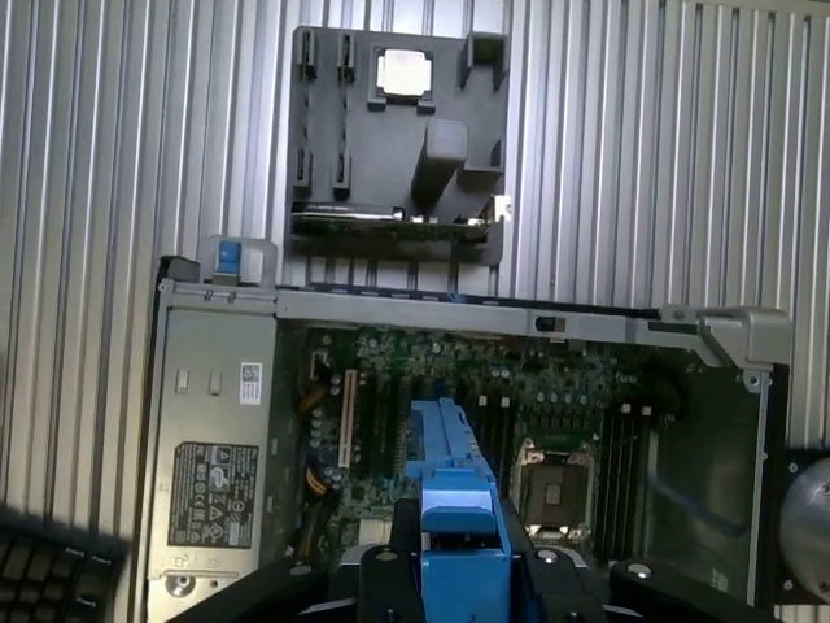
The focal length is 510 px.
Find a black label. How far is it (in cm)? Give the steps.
Pixel: (214, 474)
Opposite edges: (209, 546), (216, 444)
Size in pixels = √((216 - 209)² + (546 - 444)²) = 102 px
Real size ≈ 6.3 cm
Depth = focal length × real size / size in pixels = 510 × 6.3 / 102 = 31.5 cm
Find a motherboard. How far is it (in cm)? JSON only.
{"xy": [558, 412], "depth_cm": 47.9}
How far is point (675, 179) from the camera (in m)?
0.52
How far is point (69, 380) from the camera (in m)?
0.46
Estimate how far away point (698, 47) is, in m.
0.52
